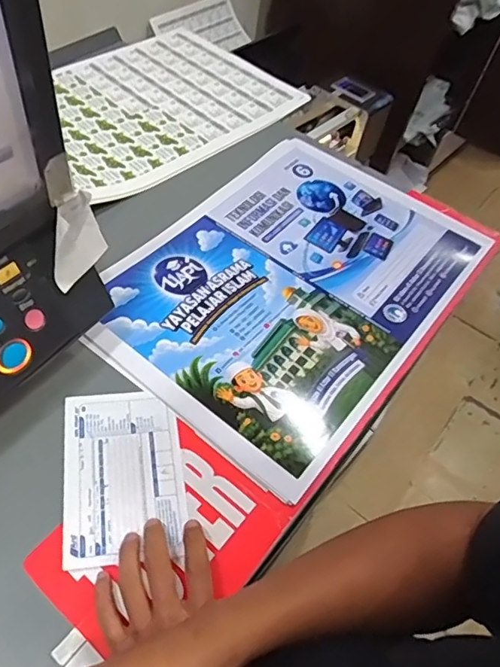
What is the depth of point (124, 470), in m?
0.484
